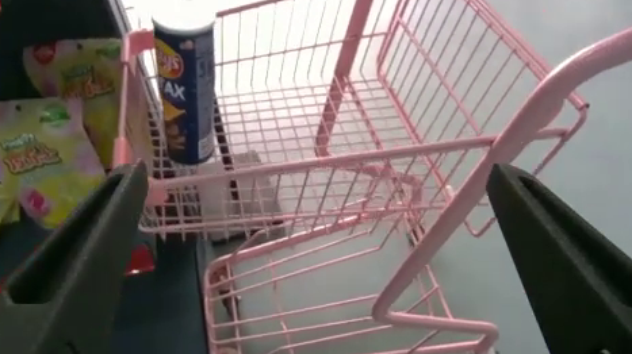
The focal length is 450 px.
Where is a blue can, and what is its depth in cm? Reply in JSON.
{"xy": [184, 89], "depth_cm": 53.2}
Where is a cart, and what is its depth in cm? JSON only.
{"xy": [452, 218], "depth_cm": 51.1}
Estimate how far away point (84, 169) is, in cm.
61.5
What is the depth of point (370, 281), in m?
1.19
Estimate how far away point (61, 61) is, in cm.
66.5
